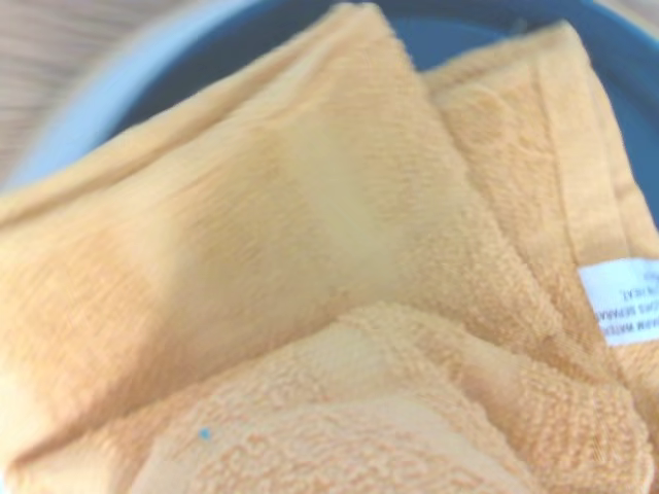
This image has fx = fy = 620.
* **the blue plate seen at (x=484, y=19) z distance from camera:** 21.0cm
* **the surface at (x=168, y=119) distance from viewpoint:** 18.2cm
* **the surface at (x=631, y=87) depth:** 21.0cm
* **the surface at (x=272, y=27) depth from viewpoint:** 20.1cm
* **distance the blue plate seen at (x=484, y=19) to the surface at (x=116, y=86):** 12.2cm
